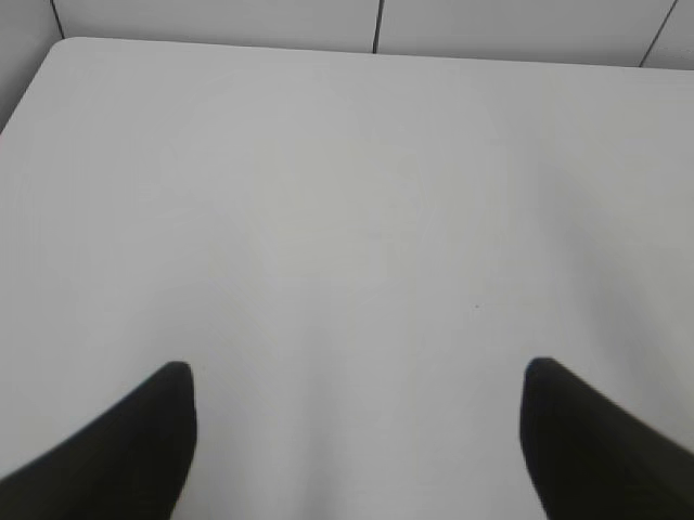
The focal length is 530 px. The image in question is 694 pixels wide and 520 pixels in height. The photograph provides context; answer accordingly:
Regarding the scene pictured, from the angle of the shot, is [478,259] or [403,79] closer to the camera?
[478,259]

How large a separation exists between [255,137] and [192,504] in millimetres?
348

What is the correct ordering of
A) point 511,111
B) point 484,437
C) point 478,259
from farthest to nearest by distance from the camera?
point 511,111 > point 478,259 > point 484,437

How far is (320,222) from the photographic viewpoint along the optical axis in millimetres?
463

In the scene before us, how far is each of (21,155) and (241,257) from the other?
0.804 ft

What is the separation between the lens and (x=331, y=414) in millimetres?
345

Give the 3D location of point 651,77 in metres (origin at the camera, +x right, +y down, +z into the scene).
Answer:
(0.373, -0.203, 0.661)

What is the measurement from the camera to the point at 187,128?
1.782ft

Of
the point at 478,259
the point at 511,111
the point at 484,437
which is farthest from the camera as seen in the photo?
the point at 511,111

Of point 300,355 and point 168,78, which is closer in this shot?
point 300,355

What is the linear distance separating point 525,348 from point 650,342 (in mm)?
94

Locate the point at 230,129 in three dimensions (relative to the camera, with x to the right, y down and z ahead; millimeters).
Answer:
(-119, -116, 547)

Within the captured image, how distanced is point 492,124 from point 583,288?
22.5 cm

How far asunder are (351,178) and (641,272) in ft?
0.852

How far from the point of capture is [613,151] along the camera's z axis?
55.3 cm

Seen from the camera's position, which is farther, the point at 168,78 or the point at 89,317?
the point at 168,78

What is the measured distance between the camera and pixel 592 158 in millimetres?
543

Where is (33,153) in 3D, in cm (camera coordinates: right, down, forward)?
(-29.3, -8.3, 50.2)

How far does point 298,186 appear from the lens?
492 millimetres

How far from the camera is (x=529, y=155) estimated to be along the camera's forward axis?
54.2 cm

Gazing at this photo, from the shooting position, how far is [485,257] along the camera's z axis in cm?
44.4

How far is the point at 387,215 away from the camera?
1.552 ft

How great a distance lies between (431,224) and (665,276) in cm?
19.3
